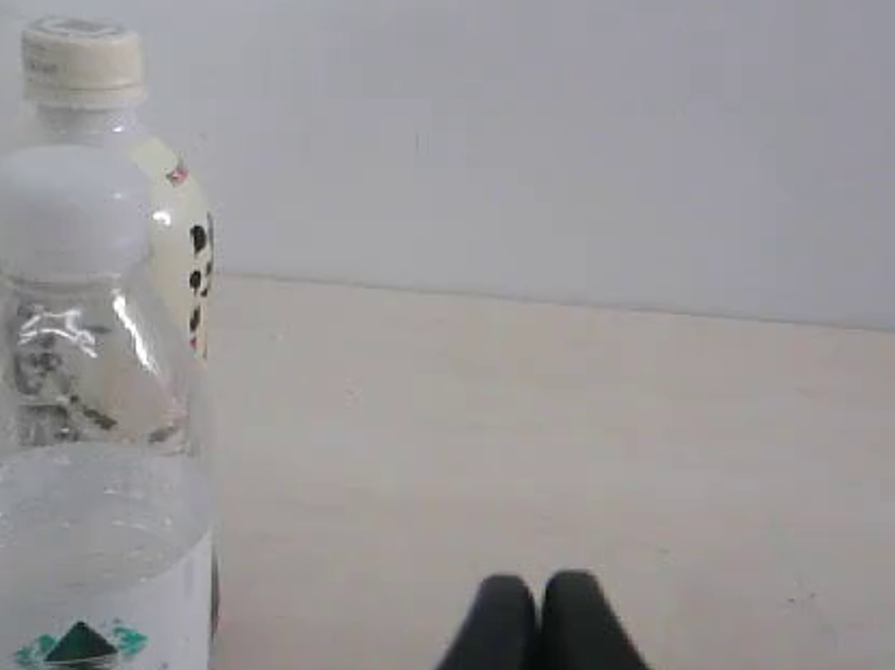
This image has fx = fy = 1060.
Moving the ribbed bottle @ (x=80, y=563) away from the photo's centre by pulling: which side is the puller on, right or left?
left
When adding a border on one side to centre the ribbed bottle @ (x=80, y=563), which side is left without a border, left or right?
right
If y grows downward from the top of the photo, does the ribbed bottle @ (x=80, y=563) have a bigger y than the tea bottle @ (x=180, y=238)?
yes
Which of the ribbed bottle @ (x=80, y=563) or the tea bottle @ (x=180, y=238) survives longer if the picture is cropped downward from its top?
the ribbed bottle
